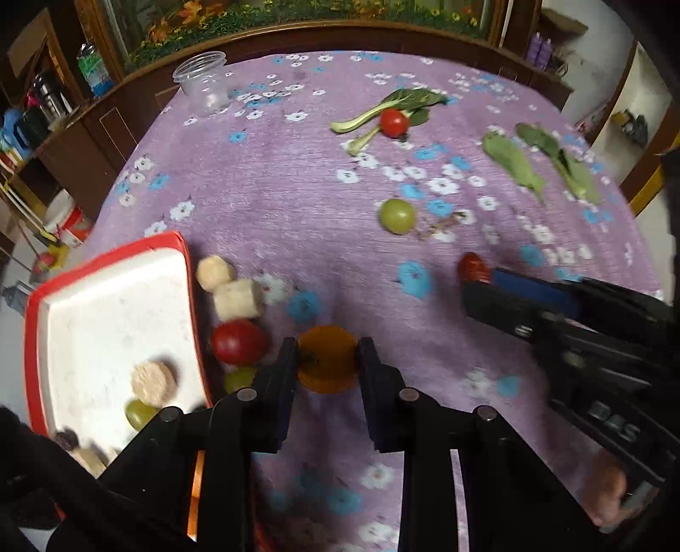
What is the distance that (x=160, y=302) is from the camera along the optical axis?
6.73 inches

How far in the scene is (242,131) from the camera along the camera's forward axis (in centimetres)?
26.6

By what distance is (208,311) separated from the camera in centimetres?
17.3

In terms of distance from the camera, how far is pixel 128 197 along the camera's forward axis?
224 mm

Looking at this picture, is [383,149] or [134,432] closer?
[134,432]

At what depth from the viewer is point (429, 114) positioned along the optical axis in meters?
0.276

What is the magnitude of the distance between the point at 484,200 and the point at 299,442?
254 millimetres

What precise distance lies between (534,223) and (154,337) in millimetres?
354

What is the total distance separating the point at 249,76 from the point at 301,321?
445mm

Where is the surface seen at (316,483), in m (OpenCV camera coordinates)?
(-0.006, 0.126, 0.125)

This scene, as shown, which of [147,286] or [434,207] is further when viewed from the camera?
[434,207]

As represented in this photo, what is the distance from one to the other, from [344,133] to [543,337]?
26.4 centimetres

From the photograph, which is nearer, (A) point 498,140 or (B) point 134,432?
(B) point 134,432

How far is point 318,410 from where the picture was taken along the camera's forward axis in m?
0.145

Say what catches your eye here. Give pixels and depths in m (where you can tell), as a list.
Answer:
- red tray (106, 306): 0.164 m
- orange fruit (327, 340): 0.124 m
- clear plastic cup (204, 83)
- small green grape (238, 378): 0.139 m
- red tomato (239, 342): 0.141 m
- bok choy stalk (395, 104): 0.265 m

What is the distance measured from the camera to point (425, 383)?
0.149m

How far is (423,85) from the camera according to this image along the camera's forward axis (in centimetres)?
32.4

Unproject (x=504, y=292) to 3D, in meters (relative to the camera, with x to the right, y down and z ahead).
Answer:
(0.079, 0.006, 0.098)
